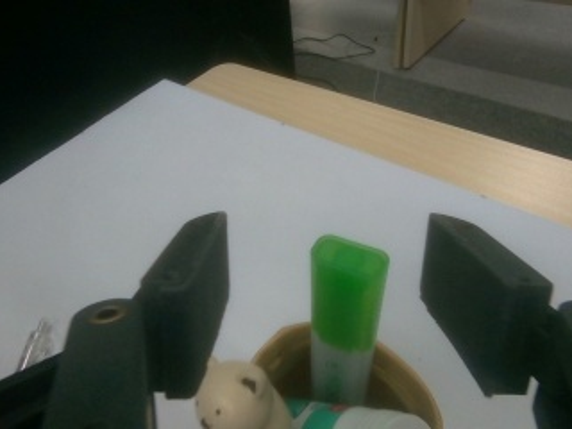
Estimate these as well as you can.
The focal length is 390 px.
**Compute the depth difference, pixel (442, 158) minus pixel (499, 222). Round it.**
8 cm.

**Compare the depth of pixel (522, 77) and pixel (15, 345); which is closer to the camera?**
Pixel (15, 345).

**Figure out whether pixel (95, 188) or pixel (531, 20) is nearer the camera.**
Pixel (95, 188).

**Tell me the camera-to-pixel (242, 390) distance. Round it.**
12 cm.

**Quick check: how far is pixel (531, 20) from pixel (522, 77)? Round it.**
51 cm.

